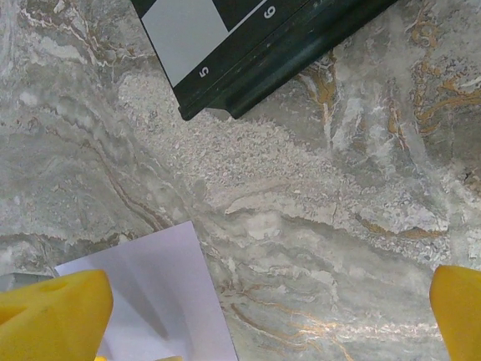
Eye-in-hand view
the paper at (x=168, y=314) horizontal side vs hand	left
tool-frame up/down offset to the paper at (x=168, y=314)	down 13 cm
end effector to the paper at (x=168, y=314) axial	10 cm
